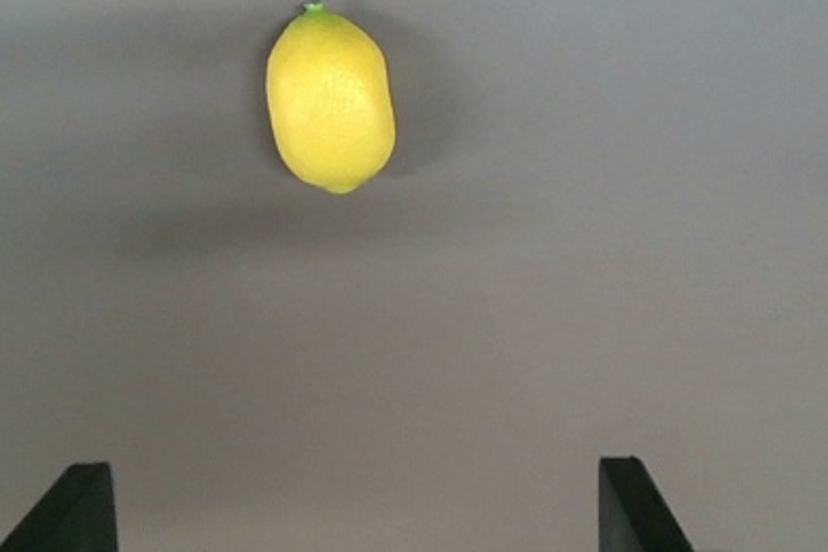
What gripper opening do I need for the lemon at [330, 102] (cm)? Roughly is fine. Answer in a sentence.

The width of the lemon at [330, 102] is 6 cm.

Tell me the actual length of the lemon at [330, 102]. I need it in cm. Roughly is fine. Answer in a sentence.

End to end, the lemon at [330, 102] spans about 9 cm.

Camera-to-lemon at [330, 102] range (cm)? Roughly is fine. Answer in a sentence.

Along the camera's viewing axis, the lemon at [330, 102] is 38 cm out.

